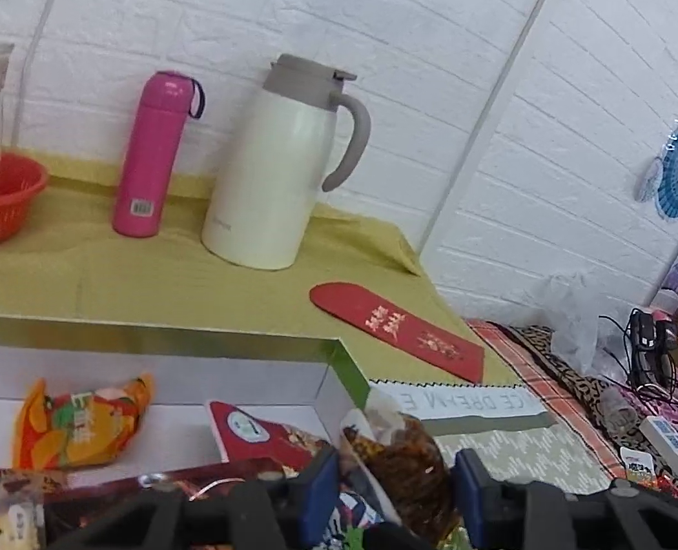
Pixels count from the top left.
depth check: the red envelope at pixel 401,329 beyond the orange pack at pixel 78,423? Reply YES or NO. YES
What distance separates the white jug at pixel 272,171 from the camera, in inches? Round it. 22 in
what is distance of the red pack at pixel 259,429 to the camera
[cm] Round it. 29 cm
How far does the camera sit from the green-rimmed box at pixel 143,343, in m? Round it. 0.30 m
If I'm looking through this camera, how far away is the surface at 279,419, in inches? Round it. 14 in
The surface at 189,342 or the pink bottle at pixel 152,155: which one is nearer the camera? the surface at 189,342
